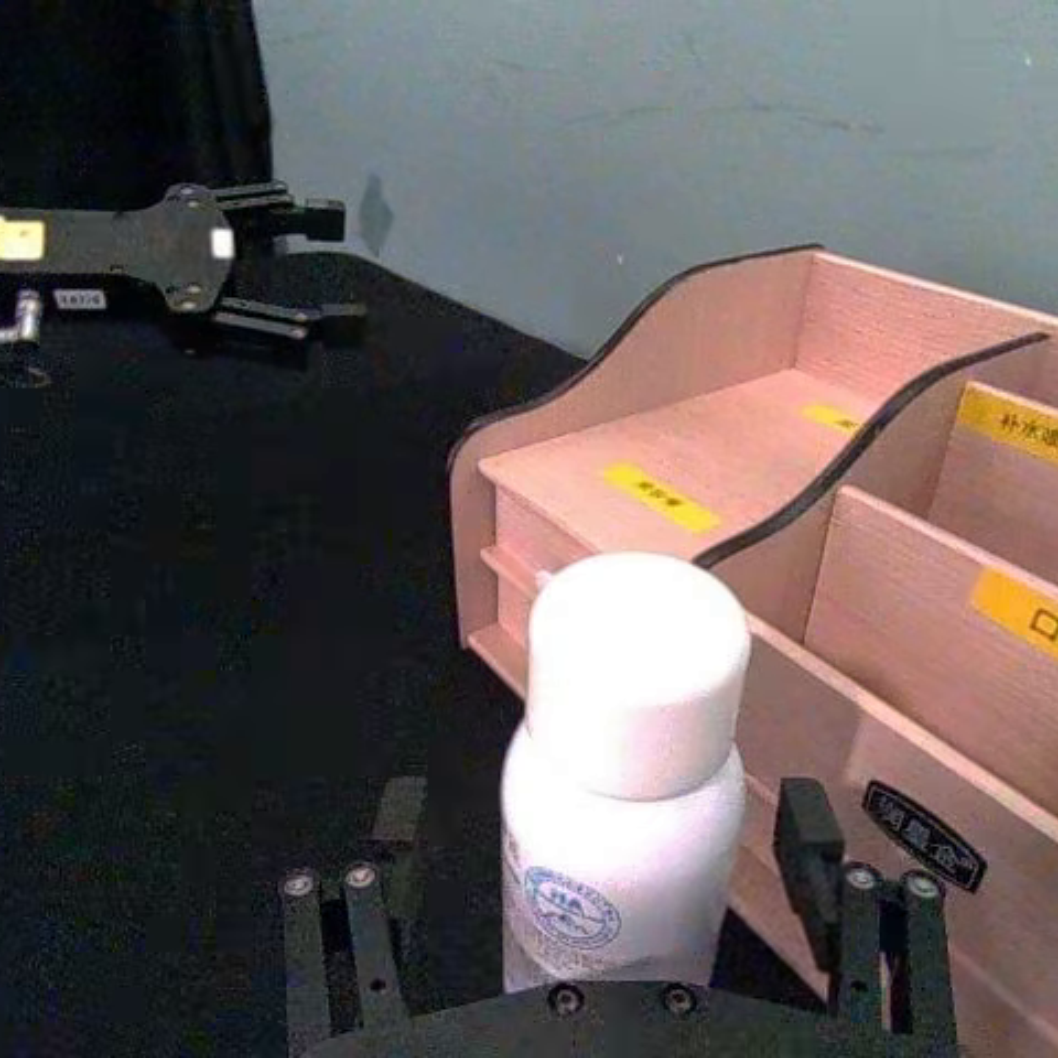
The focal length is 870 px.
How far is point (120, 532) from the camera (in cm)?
41.8
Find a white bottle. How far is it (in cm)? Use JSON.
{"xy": [624, 776], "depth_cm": 13.4}
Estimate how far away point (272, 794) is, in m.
0.29
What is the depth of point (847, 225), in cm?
44.4
